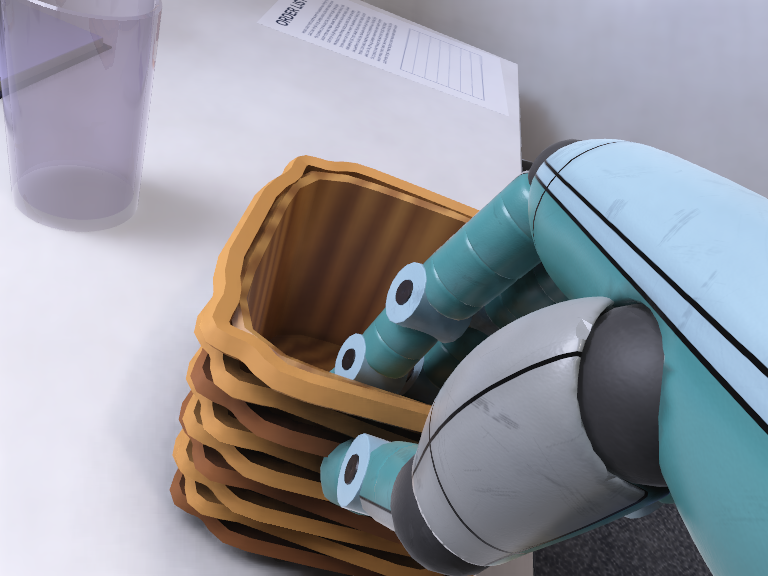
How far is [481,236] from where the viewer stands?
15.4cm

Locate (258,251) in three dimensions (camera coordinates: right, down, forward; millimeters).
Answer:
(-43, -13, 210)

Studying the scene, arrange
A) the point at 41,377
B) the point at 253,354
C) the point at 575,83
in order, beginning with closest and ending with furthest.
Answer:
the point at 253,354, the point at 41,377, the point at 575,83

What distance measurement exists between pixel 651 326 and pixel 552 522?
35mm

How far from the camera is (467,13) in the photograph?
90.5 cm

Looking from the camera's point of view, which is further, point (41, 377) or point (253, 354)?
point (41, 377)

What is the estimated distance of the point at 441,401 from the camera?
10.9 cm

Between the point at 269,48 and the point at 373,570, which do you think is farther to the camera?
the point at 269,48

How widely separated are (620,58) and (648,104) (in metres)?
0.087

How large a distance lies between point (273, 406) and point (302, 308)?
5.19 inches

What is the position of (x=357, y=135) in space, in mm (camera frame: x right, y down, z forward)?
(-23, -134, 537)

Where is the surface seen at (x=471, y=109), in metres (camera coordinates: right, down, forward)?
(0.097, -0.197, 0.676)

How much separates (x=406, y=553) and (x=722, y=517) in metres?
0.174

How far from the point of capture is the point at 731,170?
3.204 feet

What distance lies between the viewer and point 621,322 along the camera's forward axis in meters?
0.088

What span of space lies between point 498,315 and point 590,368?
3.92 inches

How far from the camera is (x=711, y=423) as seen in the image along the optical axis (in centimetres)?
6.9

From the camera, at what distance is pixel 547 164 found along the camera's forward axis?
0.133 m

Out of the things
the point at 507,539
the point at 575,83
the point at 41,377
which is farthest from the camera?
the point at 575,83

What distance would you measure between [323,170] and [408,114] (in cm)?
37.1

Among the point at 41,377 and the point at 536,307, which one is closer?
the point at 536,307

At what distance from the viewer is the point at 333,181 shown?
262 mm

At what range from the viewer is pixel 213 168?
42.7cm
